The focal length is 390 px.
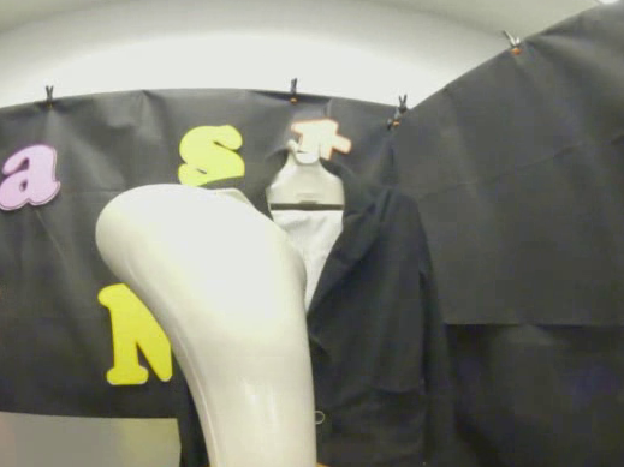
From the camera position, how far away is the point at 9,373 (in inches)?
28.16

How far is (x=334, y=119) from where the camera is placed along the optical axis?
123.4 cm

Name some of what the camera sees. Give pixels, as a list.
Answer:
- cream plastic garment steamer (233, 355)

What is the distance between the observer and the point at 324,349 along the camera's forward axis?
1.646 feet

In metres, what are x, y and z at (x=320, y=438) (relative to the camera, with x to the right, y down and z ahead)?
(0.017, 0.322, 0.464)

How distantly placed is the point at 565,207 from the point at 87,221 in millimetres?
1062

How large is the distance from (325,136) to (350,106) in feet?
0.639

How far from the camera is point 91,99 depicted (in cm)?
91.9

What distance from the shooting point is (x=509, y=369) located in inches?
26.97

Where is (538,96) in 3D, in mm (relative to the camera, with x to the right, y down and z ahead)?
(474, -364, 663)

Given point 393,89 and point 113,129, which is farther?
point 393,89

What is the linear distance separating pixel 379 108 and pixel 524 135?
0.671 metres

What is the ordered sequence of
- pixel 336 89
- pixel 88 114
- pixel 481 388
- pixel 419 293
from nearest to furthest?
pixel 419 293 < pixel 481 388 < pixel 88 114 < pixel 336 89

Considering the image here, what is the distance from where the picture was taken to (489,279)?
2.582 feet

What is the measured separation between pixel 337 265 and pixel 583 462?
1.994 feet

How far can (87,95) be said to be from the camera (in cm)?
91.3

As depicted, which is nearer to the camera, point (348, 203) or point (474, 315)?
point (348, 203)

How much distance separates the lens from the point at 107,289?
858mm
